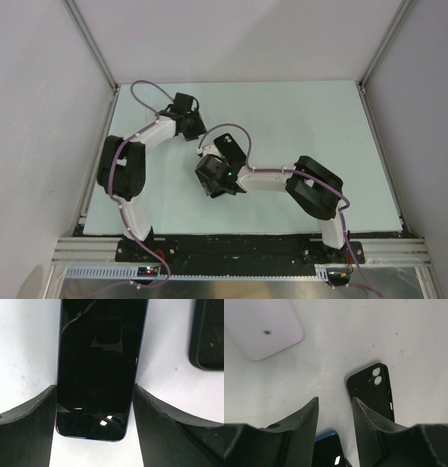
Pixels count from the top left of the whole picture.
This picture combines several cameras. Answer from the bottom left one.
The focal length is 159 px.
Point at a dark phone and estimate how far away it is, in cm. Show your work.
Position in the image: (101, 346)
Edge pixels: (58, 355), (137, 363)
Apparent size = √((137 − 58)² + (363 − 355)²) = 79 px
Physical size ≈ 6.9 cm
Depth = focal length × physical size / apparent size = 159 × 6.9 / 79 = 13.9 cm
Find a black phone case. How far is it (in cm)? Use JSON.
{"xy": [208, 322], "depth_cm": 13.6}
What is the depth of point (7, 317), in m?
0.14
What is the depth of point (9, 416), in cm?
8.0
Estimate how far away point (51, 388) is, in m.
0.13
